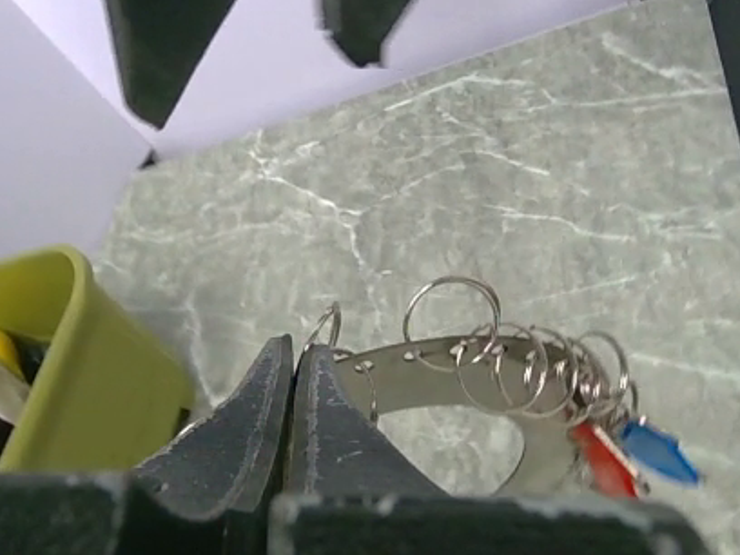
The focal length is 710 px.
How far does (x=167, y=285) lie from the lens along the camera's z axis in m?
0.756

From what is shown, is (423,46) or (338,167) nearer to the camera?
(338,167)

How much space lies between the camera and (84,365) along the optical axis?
1.655 feet

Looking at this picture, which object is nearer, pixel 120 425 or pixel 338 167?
pixel 120 425

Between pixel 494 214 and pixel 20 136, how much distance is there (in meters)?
0.553

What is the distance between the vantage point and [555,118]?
0.626m

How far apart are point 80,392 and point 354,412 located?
0.447 meters

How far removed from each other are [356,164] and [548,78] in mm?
201

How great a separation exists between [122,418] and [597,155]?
0.428m

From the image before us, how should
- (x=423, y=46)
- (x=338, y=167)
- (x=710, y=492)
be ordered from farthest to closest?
(x=423, y=46)
(x=338, y=167)
(x=710, y=492)

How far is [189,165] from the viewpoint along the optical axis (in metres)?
0.885

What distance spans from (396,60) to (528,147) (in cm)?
25.5

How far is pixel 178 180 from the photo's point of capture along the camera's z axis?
0.877 m

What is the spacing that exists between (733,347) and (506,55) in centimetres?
38.7

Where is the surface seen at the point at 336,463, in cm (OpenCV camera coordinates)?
(-0.4, 2.2, 8.6)

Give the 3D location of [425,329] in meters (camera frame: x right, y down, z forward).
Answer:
(0.042, 0.040, 0.558)

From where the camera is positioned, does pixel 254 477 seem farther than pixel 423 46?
No

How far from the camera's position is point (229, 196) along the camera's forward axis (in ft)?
2.624

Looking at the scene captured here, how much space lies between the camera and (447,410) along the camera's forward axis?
1.659 feet

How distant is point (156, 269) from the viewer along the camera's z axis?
0.784 m

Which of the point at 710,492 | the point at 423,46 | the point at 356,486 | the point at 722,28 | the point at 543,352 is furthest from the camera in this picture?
the point at 423,46

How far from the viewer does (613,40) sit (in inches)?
25.48

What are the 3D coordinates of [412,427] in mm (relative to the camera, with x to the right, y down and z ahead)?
(30, 107, 510)
